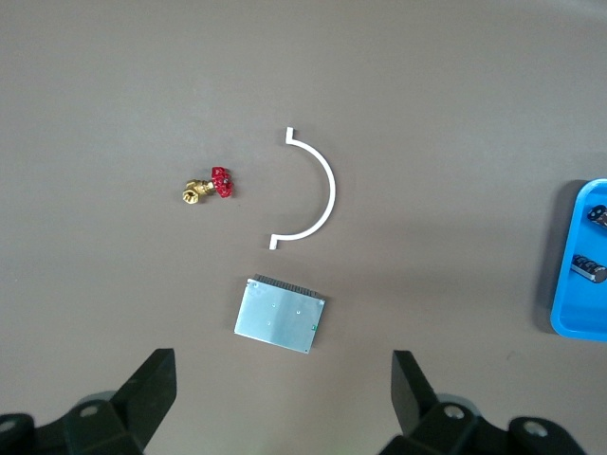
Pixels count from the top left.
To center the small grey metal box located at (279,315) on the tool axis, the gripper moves 4 cm left and 11 cm down.
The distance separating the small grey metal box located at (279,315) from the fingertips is 45 cm.
